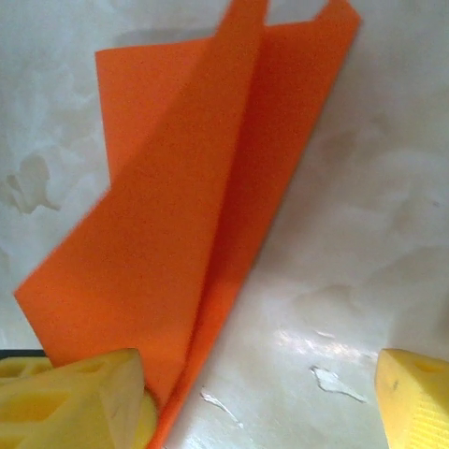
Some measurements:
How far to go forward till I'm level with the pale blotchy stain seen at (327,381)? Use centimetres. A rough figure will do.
1 cm more.
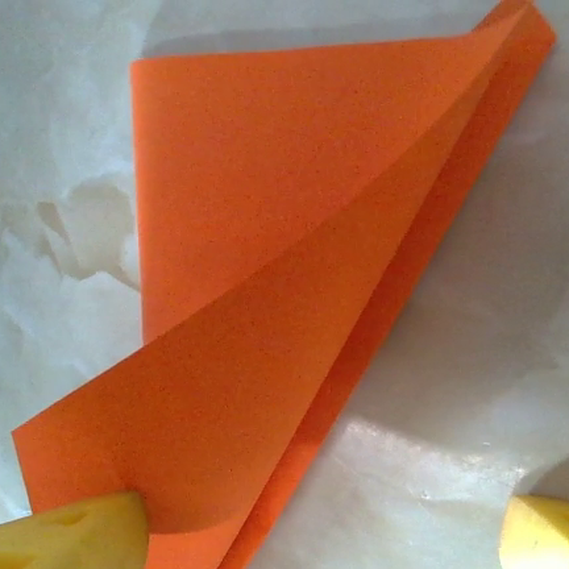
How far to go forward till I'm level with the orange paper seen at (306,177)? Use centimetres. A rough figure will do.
3 cm more.
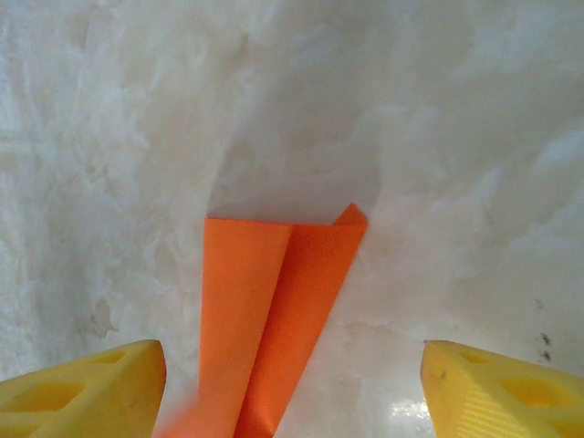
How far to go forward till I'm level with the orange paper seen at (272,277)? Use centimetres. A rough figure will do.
5 cm more.
